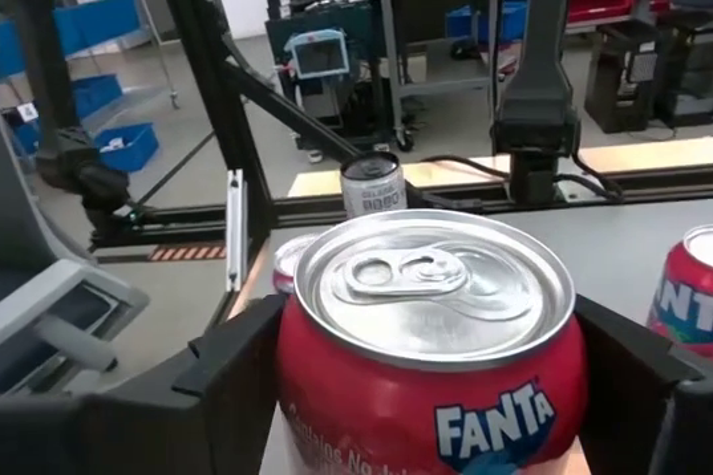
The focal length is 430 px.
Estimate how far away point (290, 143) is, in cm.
305.0
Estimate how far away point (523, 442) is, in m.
0.067
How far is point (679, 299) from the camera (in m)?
0.286
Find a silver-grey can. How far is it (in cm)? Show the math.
Position in the image: (371, 174)
Opposite edges: (341, 188), (404, 177)
Apparent size = √((404 − 341)² + (188 − 177)²) = 64 px
Real size ≈ 5.5 cm
Distance from the camera = focal length × real size ÷ apparent size = 430 × 5.5 ÷ 64 = 37.0 cm
